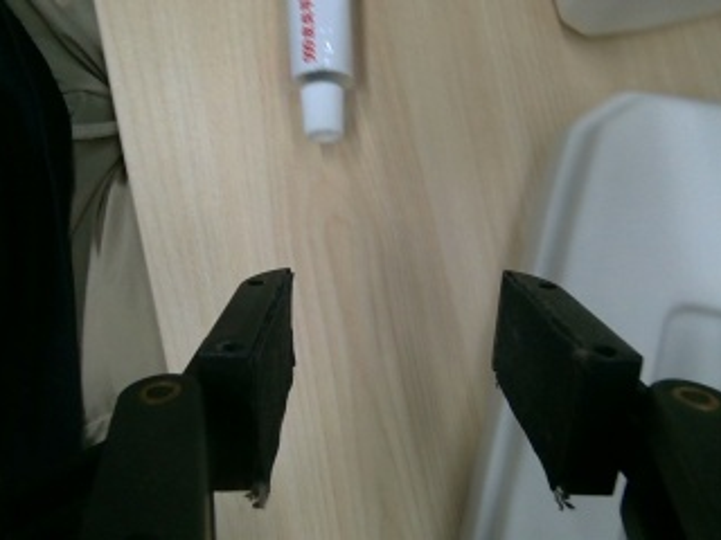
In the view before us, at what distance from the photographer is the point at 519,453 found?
155 mm

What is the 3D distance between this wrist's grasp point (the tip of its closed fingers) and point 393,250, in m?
0.07

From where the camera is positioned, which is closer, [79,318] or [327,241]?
[327,241]

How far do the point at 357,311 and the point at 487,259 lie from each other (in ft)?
0.17

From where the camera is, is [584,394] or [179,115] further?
[179,115]

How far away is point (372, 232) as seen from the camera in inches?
6.97

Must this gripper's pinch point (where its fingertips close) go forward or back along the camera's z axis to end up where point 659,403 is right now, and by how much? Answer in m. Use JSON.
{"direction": "back", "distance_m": 0.047}

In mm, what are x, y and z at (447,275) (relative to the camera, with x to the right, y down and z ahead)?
(31, 2, 176)

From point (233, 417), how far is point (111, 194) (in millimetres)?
239

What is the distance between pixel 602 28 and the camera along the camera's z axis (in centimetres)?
16.9

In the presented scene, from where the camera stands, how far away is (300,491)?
17.5cm

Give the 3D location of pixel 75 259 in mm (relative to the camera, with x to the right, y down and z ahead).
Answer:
(-153, -5, 258)

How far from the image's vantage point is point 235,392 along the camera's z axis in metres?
0.07

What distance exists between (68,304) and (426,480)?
0.647 ft

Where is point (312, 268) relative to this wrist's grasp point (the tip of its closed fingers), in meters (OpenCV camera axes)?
(-0.023, -0.007, 0.064)

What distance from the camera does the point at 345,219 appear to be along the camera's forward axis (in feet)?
0.58

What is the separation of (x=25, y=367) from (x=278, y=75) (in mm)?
189

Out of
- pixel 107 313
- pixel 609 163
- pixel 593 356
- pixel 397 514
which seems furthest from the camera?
pixel 107 313

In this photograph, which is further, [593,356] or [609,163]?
[609,163]

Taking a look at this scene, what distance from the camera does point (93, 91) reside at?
10.89 inches

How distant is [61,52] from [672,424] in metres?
0.33

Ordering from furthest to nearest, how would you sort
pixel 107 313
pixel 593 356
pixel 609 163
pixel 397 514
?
pixel 107 313 > pixel 397 514 > pixel 609 163 > pixel 593 356

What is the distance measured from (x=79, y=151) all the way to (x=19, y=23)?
7.3 centimetres

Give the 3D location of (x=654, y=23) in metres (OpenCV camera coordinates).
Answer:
(0.102, -0.086, 0.172)

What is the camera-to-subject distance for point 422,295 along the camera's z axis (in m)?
0.18

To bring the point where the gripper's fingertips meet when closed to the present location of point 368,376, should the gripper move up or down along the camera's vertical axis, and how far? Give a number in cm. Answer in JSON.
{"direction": "down", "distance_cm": 3.2}

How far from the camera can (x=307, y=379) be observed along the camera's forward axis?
0.577ft
